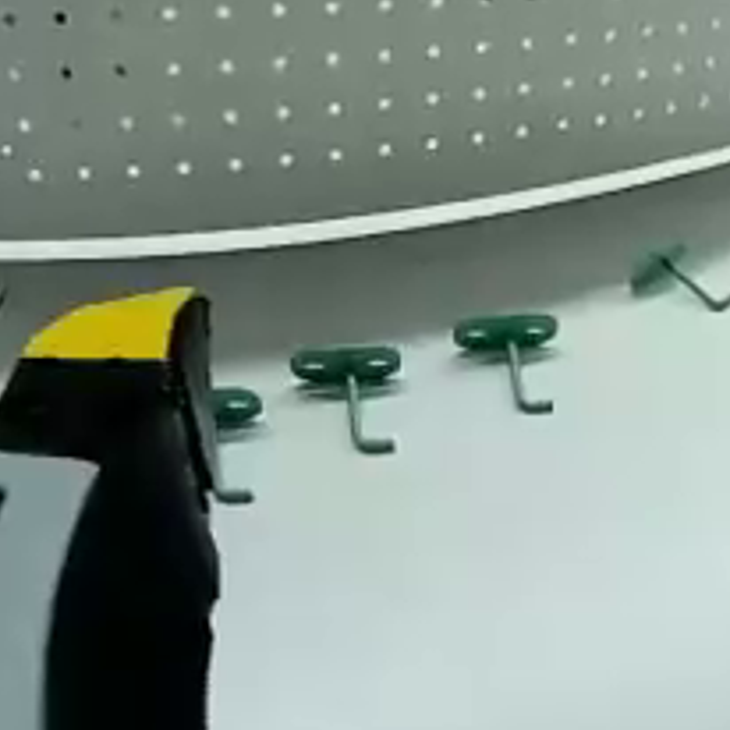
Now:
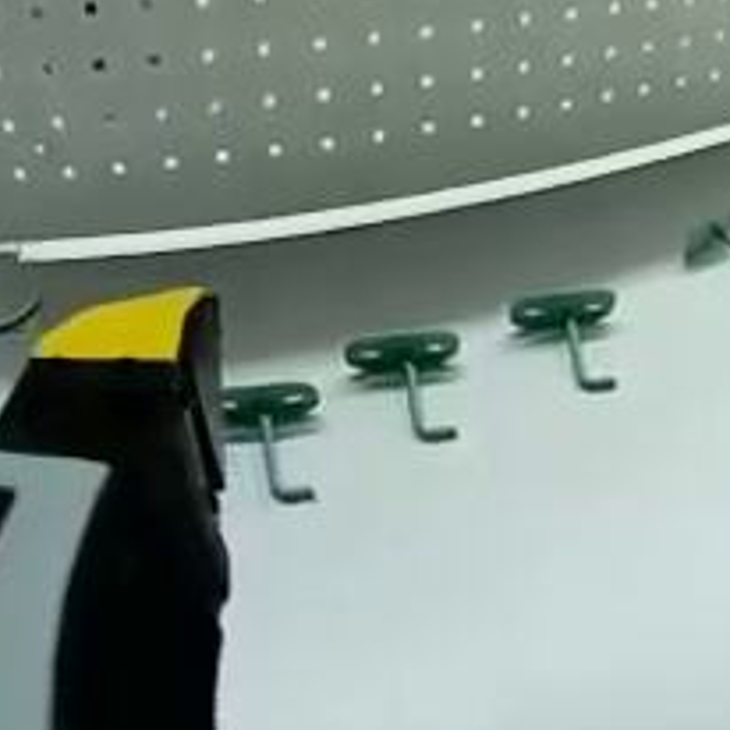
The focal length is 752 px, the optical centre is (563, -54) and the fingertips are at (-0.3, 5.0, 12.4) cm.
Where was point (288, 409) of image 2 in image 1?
[232, 415]
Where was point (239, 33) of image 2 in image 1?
[203, 48]
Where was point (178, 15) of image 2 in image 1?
[146, 28]
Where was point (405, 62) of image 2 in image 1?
[364, 83]
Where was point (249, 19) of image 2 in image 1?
[214, 35]
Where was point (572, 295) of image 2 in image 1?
[514, 319]
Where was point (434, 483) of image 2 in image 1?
[383, 494]
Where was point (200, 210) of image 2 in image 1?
[159, 219]
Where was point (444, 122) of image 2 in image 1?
[400, 144]
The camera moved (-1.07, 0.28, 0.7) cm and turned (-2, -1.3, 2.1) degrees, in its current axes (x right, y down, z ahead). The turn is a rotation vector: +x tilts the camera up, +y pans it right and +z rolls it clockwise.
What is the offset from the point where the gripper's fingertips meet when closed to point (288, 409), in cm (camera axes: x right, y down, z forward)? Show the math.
Same point in image 1: (232, 415)
Lens distortion: too large to triangulate
Depth ≈ 21.9 cm
Right of the camera ≈ -9.9 cm
Down from the camera ≈ 16.6 cm
Offset = (right, down, depth) - fingertips = (-9.9, 16.6, 21.9) - (-0.3, 5.0, 12.4) = (-9.6, 11.6, 9.5) cm
Between the fingers? no
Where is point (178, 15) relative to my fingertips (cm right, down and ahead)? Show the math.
Same point in image 1: (146, 28)
Lens distortion: too large to triangulate
Depth ≈ 29.1 cm
Right of the camera ≈ -16.5 cm
Down from the camera ≈ 3.0 cm
Offset = (right, down, depth) - fingertips = (-16.5, 3.0, 29.1) - (-0.3, 5.0, 12.4) = (-16.2, -2.0, 16.7) cm
Between the fingers? no
